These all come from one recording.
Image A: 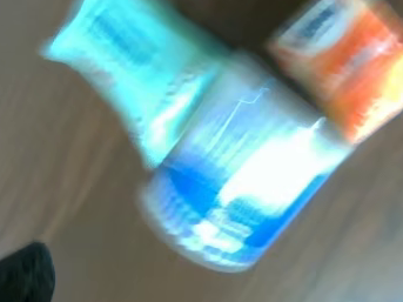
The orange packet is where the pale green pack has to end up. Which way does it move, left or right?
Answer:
right
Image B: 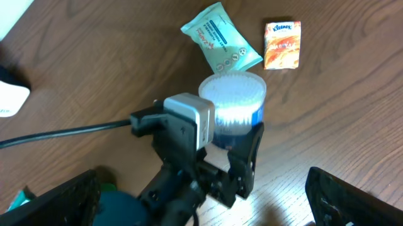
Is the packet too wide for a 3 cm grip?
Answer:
Yes
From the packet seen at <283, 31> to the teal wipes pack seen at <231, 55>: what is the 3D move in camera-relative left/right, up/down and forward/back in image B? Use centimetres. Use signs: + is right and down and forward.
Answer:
-8.0, 3.2, 2.3
